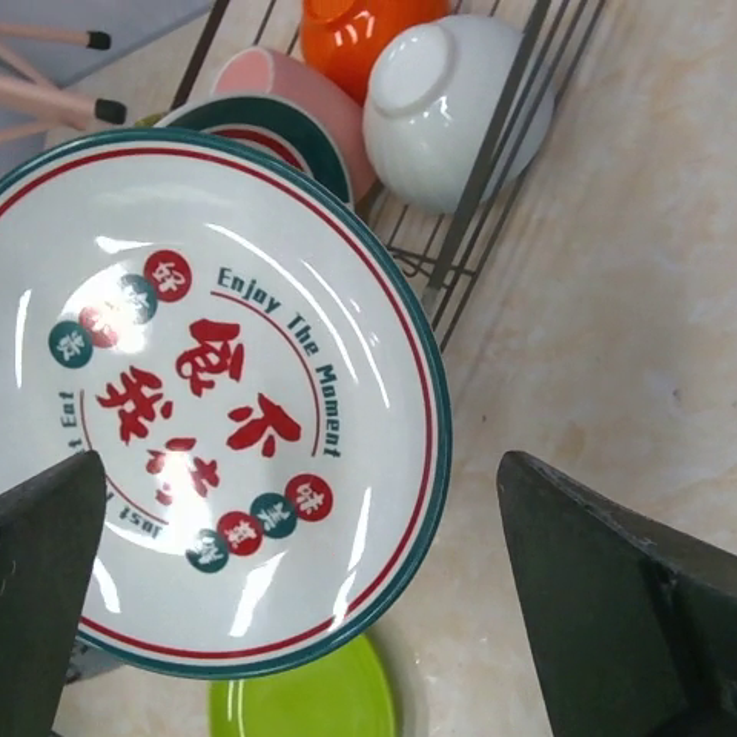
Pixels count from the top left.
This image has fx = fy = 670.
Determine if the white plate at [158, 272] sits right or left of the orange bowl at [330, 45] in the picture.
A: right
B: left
B
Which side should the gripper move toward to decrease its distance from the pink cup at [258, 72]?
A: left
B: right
A
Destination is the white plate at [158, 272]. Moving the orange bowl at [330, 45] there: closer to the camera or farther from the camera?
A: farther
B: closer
B
